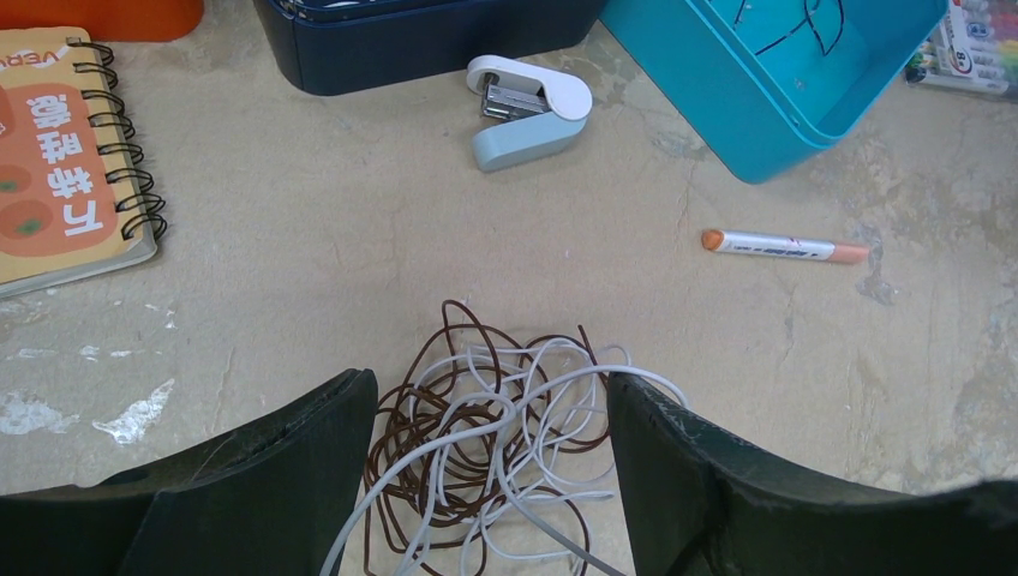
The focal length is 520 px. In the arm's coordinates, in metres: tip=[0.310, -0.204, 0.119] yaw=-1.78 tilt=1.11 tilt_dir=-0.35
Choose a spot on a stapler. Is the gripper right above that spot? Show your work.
Stapler: pixel (539, 99)
Going straight down, the gripper lands at: (435, 399)
Offset right in the image ≈ 0.043 m
Offset up in the image ≈ 0.155 m
Image right, in the arm's axes = (cos(yaw), sin(yaw)) = (cos(-1.78), sin(-1.78)) = (-0.208, -0.978)
Image up, in the arm's axes = (-sin(yaw), cos(yaw)) = (0.978, -0.208)
Move = offset right · image right + offset up · image up = 0.043 · (-0.208, -0.978) + 0.155 · (0.978, -0.208) = (0.143, -0.074) m
Target = tip + move = (0.310, -0.204) + (0.143, -0.074) = (0.453, -0.278) m
Distance to move = √(0.143² + (-0.074)²) = 0.161 m
Lined up (within 0.02 m)? 0.161 ≥ 0.02, so no
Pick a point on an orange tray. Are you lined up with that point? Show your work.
Orange tray: pixel (139, 23)
Going straight down, the gripper lands at: (435, 399)
Offset right in the image ≈ -0.143 m
Offset up in the image ≈ 0.160 m
Image right, in the arm's axes = (cos(yaw), sin(yaw)) = (cos(-1.78), sin(-1.78)) = (-0.208, -0.978)
Image up, in the arm's axes = (-sin(yaw), cos(yaw)) = (0.978, -0.208)
Move = offset right · image right + offset up · image up = -0.143 · (-0.208, -0.978) + 0.160 · (0.978, -0.208) = (0.186, 0.107) m
Target = tip + move = (0.310, -0.204) + (0.186, 0.107) = (0.496, -0.097) m
Distance to move = √(0.186² + 0.107²) = 0.215 m
Lined up (within 0.02 m)? 0.215 ≥ 0.02, so no
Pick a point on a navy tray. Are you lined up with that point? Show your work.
Navy tray: pixel (348, 48)
Going straight down, the gripper lands at: (435, 399)
Offset right in the image ≈ -0.053 m
Offset up in the image ≈ 0.150 m
Image right, in the arm's axes = (cos(yaw), sin(yaw)) = (cos(-1.78), sin(-1.78)) = (-0.208, -0.978)
Image up, in the arm's axes = (-sin(yaw), cos(yaw)) = (0.978, -0.208)
Move = offset right · image right + offset up · image up = -0.053 · (-0.208, -0.978) + 0.150 · (0.978, -0.208) = (0.158, 0.021) m
Target = tip + move = (0.310, -0.204) + (0.158, 0.021) = (0.468, -0.183) m
Distance to move = √(0.158² + 0.021²) = 0.159 m
Lined up (within 0.02 m)? 0.159 ≥ 0.02, so no
